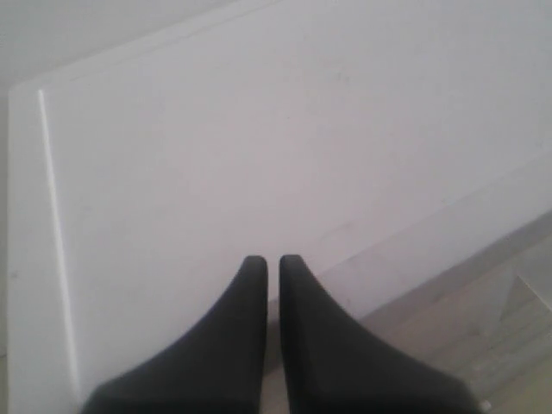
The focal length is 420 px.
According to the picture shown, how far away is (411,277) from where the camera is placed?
13.5 centimetres

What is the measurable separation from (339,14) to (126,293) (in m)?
0.22

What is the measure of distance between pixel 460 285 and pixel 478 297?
0.06m

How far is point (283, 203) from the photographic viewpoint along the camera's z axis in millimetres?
173

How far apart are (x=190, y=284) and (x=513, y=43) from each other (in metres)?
0.20

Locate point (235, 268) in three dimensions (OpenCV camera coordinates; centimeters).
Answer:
(-1.4, 2.9, 15.3)

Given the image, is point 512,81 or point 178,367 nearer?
point 178,367

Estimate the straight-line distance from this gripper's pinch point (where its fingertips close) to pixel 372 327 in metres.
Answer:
0.03

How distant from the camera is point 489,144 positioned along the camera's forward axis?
173 mm

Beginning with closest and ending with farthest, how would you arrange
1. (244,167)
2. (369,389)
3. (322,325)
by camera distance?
(369,389) < (322,325) < (244,167)

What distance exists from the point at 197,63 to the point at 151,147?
0.267ft

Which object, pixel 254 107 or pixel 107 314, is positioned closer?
pixel 107 314

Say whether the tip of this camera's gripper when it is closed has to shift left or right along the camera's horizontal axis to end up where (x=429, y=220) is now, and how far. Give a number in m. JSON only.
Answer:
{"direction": "right", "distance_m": 0.052}

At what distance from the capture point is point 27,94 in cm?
27.0

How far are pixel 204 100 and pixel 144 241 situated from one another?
0.10m

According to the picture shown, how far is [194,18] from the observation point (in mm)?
310

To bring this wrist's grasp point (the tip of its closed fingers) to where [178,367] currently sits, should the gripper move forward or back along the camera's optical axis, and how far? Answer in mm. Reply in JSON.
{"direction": "back", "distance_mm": 59}

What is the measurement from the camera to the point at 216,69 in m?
0.26

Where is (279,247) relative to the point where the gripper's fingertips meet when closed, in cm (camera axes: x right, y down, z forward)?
(0.0, -1.0, 3.7)

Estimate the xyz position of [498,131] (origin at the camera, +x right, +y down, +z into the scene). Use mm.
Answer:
(92, -23, 177)

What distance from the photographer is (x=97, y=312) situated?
0.488ft

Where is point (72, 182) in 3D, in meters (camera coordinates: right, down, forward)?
(-0.096, -0.003, 0.203)

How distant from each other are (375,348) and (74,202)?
16.4 centimetres

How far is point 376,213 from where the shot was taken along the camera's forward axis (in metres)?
0.16

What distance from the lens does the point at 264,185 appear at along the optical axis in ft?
0.60

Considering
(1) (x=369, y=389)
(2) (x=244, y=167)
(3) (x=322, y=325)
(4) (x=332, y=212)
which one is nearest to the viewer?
(1) (x=369, y=389)

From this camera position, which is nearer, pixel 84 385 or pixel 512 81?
pixel 84 385
